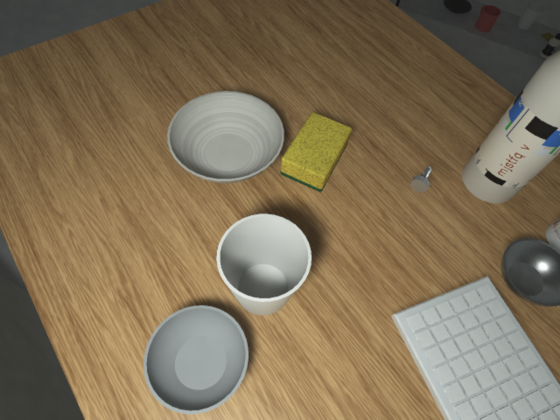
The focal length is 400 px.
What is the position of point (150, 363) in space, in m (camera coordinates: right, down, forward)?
(-0.127, 0.151, 0.394)

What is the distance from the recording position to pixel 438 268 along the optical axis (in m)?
0.49

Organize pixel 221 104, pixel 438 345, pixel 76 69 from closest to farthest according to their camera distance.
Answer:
pixel 438 345
pixel 221 104
pixel 76 69

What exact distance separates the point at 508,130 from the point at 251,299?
35.0cm

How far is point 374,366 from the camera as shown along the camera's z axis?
43.1 centimetres

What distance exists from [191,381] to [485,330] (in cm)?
32.2

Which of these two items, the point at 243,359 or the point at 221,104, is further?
the point at 221,104

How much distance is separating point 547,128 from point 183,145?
428mm

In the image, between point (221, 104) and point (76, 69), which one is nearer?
point (221, 104)

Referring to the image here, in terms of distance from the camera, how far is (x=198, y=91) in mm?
617

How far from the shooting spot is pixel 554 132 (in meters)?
0.42

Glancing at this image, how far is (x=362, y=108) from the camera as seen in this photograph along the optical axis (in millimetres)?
618

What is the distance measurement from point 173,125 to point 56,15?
1802 millimetres

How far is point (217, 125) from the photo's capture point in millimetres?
573

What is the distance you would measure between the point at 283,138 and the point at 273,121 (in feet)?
0.13

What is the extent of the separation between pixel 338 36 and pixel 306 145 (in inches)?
11.24

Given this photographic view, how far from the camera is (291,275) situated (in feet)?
1.46

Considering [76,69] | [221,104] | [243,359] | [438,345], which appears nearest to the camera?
[243,359]

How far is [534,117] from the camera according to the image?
423 mm

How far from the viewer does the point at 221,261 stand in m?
0.39

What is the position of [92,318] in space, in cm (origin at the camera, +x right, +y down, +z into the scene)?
(-20.7, 11.9, 44.1)

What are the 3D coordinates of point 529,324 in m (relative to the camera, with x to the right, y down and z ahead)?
(0.290, 0.132, 0.462)
